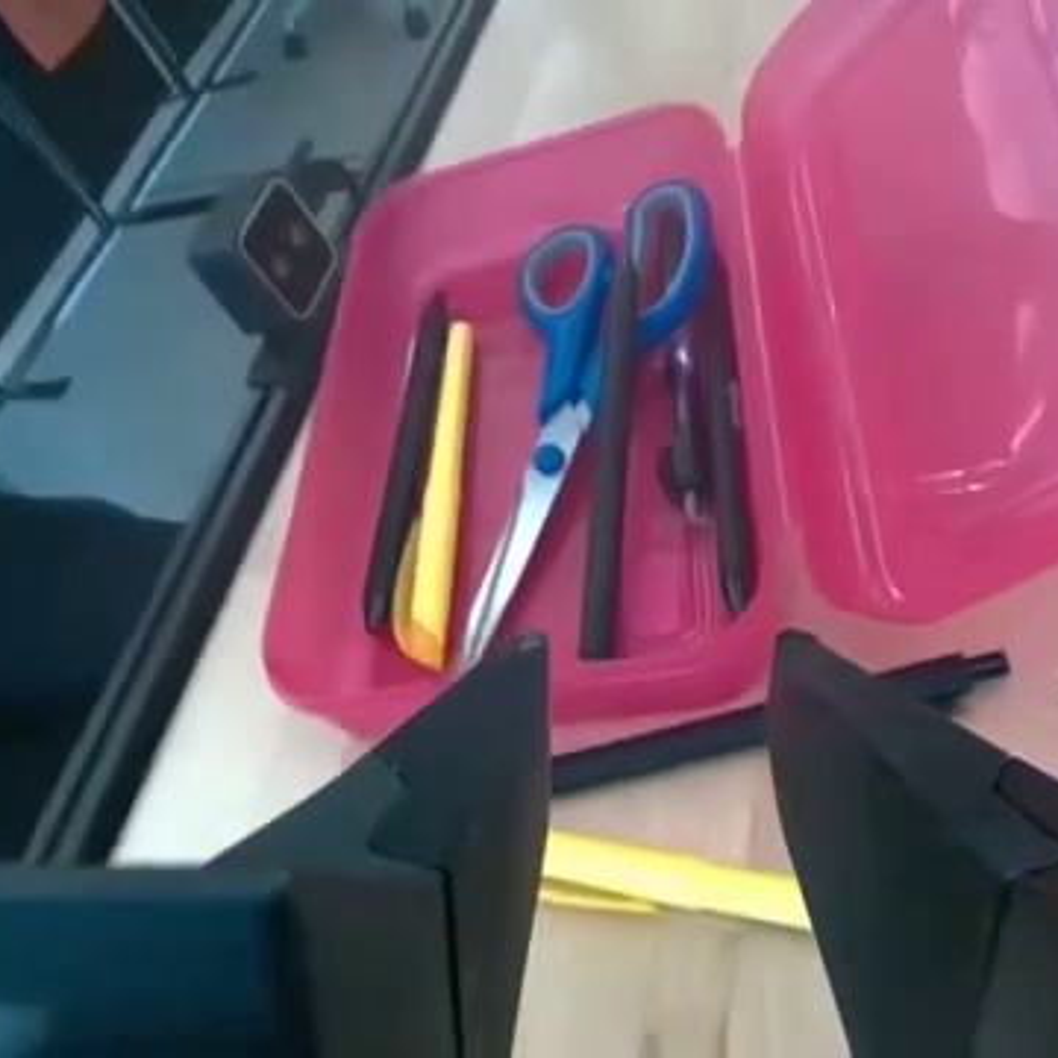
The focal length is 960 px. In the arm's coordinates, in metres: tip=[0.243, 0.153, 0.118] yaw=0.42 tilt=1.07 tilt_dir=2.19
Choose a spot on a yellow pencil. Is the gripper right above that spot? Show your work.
Yellow pencil: pixel (662, 877)
Going straight down, the gripper lands at: (820, 957)
Gap right in the image ≈ -0.030 m
Gap up in the image ≈ 0.017 m
Image right, in the arm's axes = (cos(yaw), sin(yaw)) = (cos(0.42), sin(0.42)) = (0.913, 0.408)
Image up, in the arm's axes = (-sin(yaw), cos(yaw)) = (-0.408, 0.913)
Move = gap right * image right + gap up * image up = -0.030 * (0.913, 0.408) + 0.017 * (-0.408, 0.913) = (-0.034, 0.003) m
Goal = tip + move = (0.243, 0.153) + (-0.034, 0.003) = (0.209, 0.156) m
Distance to move = sqrt((-0.034)^2 + 0.003^2) = 0.034 m
Lined up (within 0.02 m)? 0.034 >= 0.02, so no
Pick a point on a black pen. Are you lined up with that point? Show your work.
Black pen: pixel (938, 680)
Going straight down, the gripper lands at: (820, 957)
Gap right in the image ≈ 0.037 m
Gap up in the image ≈ 0.056 m
Image right, in the arm's axes = (cos(yaw), sin(yaw)) = (cos(0.42), sin(0.42)) = (0.913, 0.408)
Image up, in the arm's axes = (-sin(yaw), cos(yaw)) = (-0.408, 0.913)
Move = gap right * image right + gap up * image up = 0.037 * (0.913, 0.408) + 0.056 * (-0.408, 0.913) = (0.011, 0.066) m
Goal = tip + move = (0.243, 0.153) + (0.011, 0.066) = (0.254, 0.219) m
Distance to move = sqrt(0.011^2 + 0.066^2) = 0.067 m
Lined up (within 0.02 m)? 0.067 >= 0.02, so no
